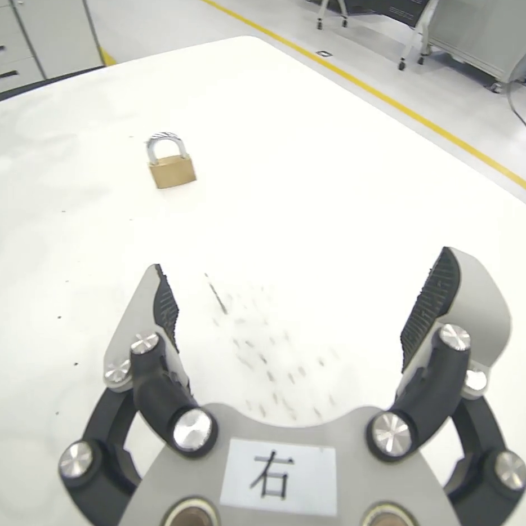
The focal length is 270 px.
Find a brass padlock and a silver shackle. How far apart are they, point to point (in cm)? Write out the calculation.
Brass padlock: at (174, 170), depth ≈ 29.9 cm
Silver shackle: at (156, 137), depth ≈ 27.0 cm
Difference across the image ≈ 2.6 cm
Depth difference = 29.9 − 27.0 = 2.9 cm
Total distance = √(difference across the image² + depth difference²) = √(2.6² + 2.9²) = 3.9 cm
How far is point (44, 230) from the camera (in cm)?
26.6
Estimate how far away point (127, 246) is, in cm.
26.2
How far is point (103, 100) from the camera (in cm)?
39.8
